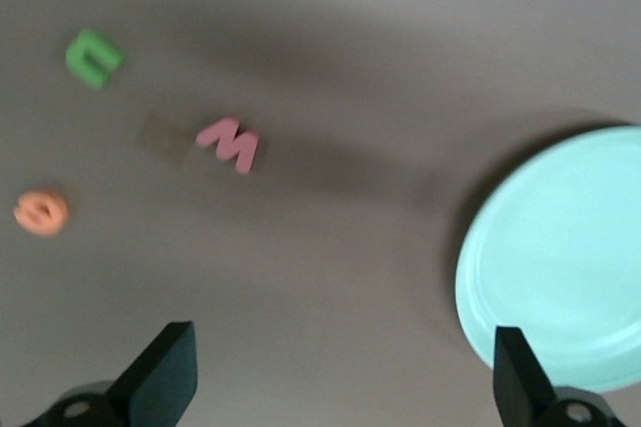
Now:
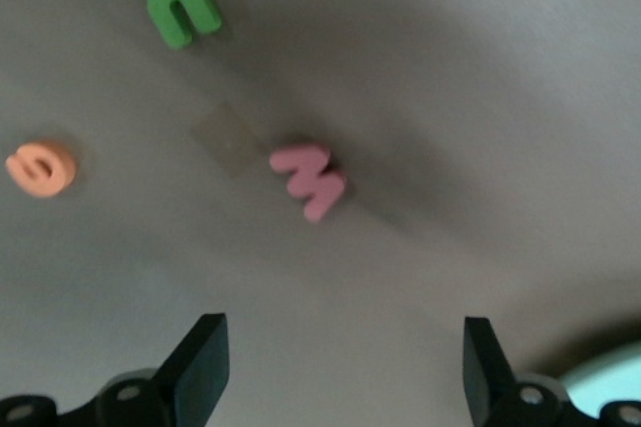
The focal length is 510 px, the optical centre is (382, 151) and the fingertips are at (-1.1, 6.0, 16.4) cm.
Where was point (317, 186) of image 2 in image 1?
[238, 146]
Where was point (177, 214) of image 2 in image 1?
[151, 209]
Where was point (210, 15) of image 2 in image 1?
[112, 54]
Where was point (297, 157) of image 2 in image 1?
[215, 130]
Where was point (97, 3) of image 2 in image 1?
[33, 75]
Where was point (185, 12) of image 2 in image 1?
[94, 59]
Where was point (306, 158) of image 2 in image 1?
[222, 128]
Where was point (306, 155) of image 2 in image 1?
[221, 126]
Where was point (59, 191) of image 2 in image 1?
[62, 224]
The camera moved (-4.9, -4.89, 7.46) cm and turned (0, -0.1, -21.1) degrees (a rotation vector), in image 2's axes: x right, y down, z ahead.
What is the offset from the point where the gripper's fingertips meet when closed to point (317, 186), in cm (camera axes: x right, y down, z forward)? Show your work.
Match in image 1: (238, 146)
Lens distortion: small
With the camera's turn undone = (238, 146) rotated by (0, 0.1, 21.1) degrees = (250, 95)
Parallax in y = 95 - 186 = -91 px
Pixels from centre = 95 - 151 = -56 px
Depth = (focal length * move down - pixels from centre * move ahead) / parallax = (510 * (-4.89) - (-56) * 7.46) / (-91) = (-2493.9 - (-417.76)) / (-91) = -2076.14 / (-91) = 22.8 cm
Right of the camera = (x - centre x) * depth / focal length = (317 - 382) * 22.8 / 510 = -2.9 cm
Down from the camera = (y - centre y) * depth / focal length = (186 - 151) * 22.8 / 510 = 1.6 cm
Offset = (right, down, depth) - fingertips = (-2.9, 1.6, 22.8) - (-1.1, 6.0, 16.4) = (-1.8, -4.4, 6.4) cm
Between the fingers? no
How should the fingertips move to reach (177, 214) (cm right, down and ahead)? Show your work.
Match in image 1: (151, 209)
Lens distortion: small
With the camera's turn undone = (151, 209) rotated by (0, 0.1, 21.1) degrees = (147, 122)
Parallax in y = 122 - 214 = -92 px
Pixels from centre = 122 - 151 = -29 px
Depth = (focal length * move down - pixels from centre * move ahead) / parallax = (510 * (-4.89) - (-29) * 7.46) / (-92) = (-2493.9 - (-216.34)) / (-92) = -2277.56 / (-92) = 24.8 cm
Right of the camera = (x - centre x) * depth / focal length = (177 - 382) * 24.8 / 510 = -10.0 cm
Down from the camera = (y - centre y) * depth / focal length = (214 - 151) * 24.8 / 510 = 3.1 cm
Offset = (right, down, depth) - fingertips = (-10.0, 3.1, 24.8) - (-1.1, 6.0, 16.4) = (-8.9, -2.9, 8.4) cm
Between the fingers? no
